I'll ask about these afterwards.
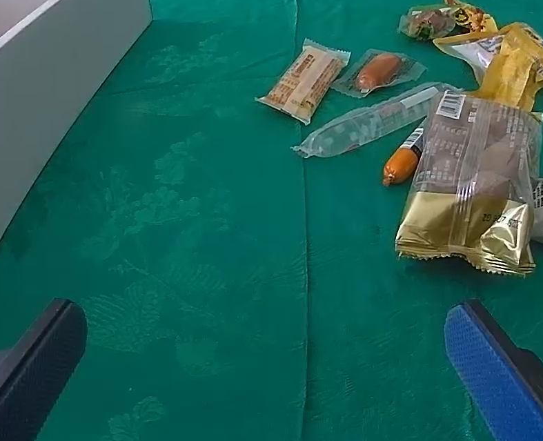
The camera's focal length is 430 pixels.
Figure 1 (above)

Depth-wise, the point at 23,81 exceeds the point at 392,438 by 8.9 centimeters.
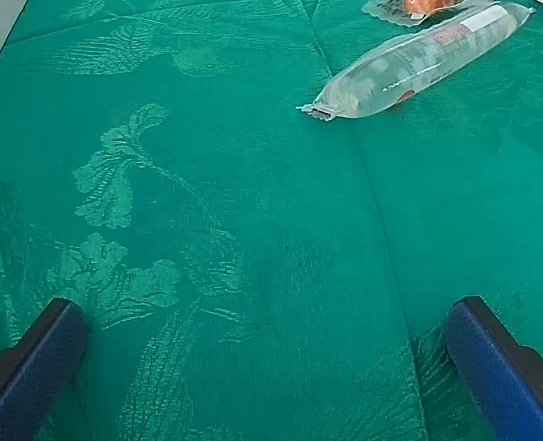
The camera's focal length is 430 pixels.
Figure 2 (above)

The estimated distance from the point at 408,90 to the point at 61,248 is 13.7 centimeters.
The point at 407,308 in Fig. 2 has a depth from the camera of 11.7 centimeters.
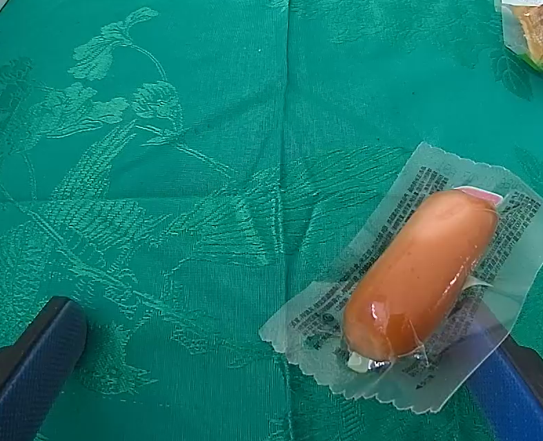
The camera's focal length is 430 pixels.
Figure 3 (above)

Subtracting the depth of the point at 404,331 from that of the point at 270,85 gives 6.1 centimeters.
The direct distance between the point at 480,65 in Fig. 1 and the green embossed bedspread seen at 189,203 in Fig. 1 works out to 27.4 centimeters.
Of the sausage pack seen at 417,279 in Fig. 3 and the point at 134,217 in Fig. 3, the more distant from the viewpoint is the point at 134,217 in Fig. 3.
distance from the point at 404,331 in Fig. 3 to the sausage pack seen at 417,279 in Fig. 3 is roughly 1.4 centimeters
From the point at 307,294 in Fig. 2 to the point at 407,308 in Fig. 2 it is 2.9 centimeters.
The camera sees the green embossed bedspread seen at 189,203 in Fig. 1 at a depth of 25.8 centimeters.
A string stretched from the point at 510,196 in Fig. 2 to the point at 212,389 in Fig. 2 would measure 11.8 centimeters.
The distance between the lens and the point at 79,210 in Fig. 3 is 13.1 centimeters.
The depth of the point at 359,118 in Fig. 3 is 15.3 centimeters.
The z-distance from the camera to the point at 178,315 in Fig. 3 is 11.4 centimeters.
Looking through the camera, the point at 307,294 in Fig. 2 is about 11.9 centimeters away.
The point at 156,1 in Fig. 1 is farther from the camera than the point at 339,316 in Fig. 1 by 31.5 centimeters.
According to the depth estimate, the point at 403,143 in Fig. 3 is 14.7 centimeters from the camera.
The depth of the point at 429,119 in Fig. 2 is 15.5 centimeters.
